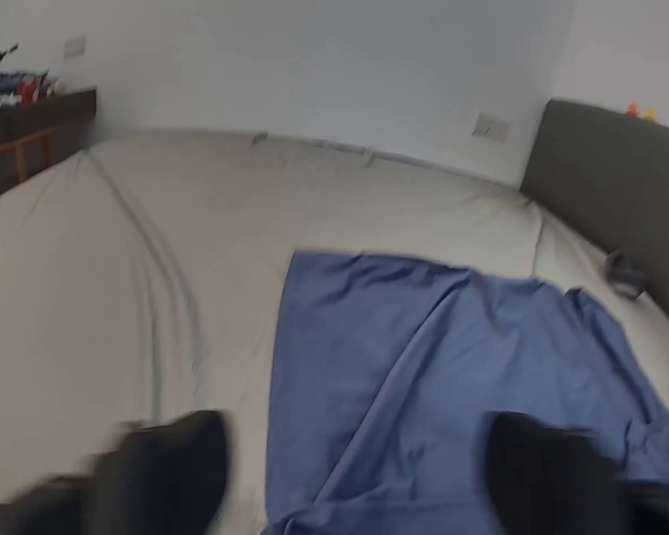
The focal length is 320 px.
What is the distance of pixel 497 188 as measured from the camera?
130.3 centimetres

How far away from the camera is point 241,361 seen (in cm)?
35.5

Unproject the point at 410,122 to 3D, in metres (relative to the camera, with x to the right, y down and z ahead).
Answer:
(0.342, -0.669, 1.351)

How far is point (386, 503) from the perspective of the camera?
0.761ft

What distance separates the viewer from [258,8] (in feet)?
3.522

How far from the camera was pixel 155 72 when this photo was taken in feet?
3.964

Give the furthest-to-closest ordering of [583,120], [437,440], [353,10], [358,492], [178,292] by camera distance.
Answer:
[353,10], [583,120], [178,292], [437,440], [358,492]

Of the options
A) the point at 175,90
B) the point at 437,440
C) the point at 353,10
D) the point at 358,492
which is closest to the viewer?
the point at 358,492

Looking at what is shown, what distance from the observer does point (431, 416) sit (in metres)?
0.320

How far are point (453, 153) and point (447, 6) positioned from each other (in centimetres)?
71.4

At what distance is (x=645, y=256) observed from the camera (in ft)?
2.169

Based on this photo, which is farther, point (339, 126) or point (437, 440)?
point (339, 126)

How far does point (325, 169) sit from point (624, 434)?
105.2 cm

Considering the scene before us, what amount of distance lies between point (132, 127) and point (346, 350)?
1649mm

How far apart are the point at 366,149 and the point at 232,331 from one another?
1.240 metres

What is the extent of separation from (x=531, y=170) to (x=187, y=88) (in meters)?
1.708

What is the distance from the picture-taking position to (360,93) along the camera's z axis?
4.227ft

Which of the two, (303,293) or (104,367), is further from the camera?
(303,293)

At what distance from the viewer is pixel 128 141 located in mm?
1139

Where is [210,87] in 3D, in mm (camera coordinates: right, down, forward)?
(-587, -825, 1268)

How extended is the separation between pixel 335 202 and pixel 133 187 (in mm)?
545

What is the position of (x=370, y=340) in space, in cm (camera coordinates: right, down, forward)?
(4.6, 9.7, 41.3)

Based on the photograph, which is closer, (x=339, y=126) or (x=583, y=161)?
(x=583, y=161)
